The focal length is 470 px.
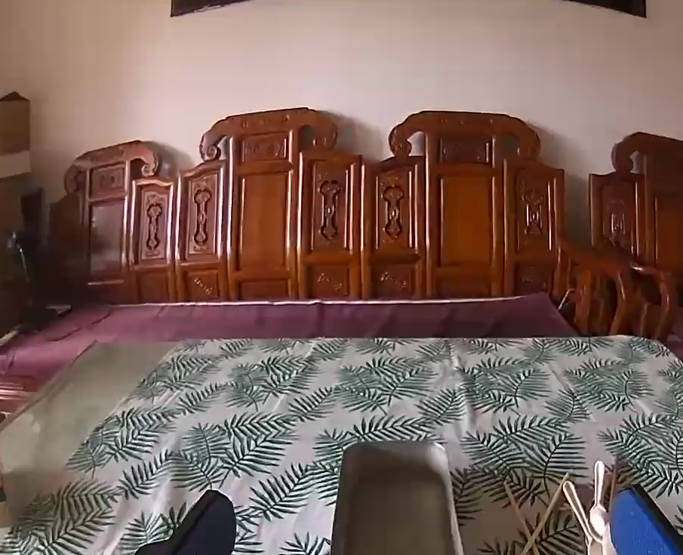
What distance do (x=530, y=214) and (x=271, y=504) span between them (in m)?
1.344

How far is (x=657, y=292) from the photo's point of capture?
1.037 metres

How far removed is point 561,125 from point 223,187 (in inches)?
49.19

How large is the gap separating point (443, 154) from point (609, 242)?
26.40 inches

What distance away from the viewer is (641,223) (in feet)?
4.724

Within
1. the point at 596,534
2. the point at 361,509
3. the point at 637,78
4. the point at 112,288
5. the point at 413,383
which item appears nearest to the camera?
the point at 596,534

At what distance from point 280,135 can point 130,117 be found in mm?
691

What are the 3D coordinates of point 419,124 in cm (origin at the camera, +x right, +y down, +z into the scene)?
(25.1, -53.8, 155.0)

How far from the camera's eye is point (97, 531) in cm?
45.7

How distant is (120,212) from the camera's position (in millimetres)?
1762

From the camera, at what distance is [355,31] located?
1.542m

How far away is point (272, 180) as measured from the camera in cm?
165.3

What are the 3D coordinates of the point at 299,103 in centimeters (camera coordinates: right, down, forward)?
(-17.0, -64.2, 163.5)

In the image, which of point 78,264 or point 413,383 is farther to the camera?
point 78,264

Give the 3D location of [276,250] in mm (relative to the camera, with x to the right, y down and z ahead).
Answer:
(-233, -100, 1657)

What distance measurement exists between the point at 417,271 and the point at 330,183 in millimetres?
434

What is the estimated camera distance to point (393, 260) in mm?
1594

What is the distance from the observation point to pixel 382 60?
1.555 metres

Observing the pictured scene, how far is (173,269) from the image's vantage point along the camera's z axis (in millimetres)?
1716

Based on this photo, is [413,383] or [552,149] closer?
[413,383]

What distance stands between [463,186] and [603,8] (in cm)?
93.3

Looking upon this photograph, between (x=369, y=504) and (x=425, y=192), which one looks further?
(x=425, y=192)

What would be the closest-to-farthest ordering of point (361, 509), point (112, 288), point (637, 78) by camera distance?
1. point (361, 509)
2. point (637, 78)
3. point (112, 288)
